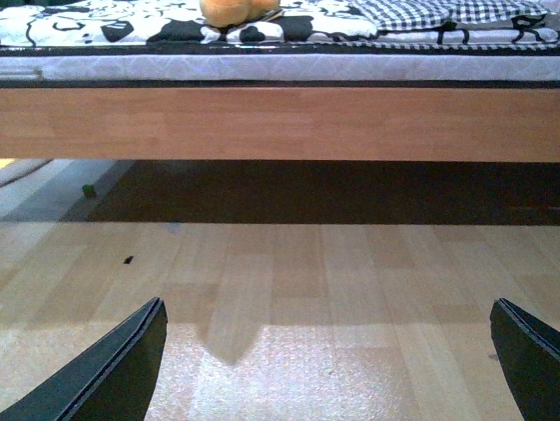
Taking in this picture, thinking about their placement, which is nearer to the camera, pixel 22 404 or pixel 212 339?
pixel 22 404

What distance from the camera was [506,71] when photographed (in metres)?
0.875

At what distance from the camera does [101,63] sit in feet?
2.961

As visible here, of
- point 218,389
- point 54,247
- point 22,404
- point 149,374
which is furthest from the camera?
point 54,247

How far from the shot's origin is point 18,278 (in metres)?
0.992

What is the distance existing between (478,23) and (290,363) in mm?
878

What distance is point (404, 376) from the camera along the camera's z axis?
71.0 centimetres

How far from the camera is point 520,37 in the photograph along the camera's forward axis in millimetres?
917

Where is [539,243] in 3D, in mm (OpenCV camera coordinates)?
(730, 93, 1082)

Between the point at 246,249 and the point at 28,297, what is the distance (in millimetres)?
526

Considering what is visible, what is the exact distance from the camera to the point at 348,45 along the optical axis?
923mm

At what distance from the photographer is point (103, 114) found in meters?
0.925

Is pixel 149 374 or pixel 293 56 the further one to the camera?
pixel 293 56

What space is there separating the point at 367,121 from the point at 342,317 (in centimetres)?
44.1

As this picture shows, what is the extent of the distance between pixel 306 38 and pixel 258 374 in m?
0.755

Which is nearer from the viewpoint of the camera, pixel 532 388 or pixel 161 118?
pixel 532 388

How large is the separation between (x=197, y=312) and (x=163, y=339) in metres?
0.815

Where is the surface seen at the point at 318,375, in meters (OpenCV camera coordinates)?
(0.072, 0.305, 0.722)

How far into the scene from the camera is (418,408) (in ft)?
2.121

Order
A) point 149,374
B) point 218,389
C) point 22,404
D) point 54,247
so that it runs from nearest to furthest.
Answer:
point 22,404 < point 149,374 < point 218,389 < point 54,247

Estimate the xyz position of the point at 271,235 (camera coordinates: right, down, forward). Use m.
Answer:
(-0.025, 0.072, 1.141)

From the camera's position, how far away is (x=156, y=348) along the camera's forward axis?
95mm

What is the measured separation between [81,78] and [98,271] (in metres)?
0.462
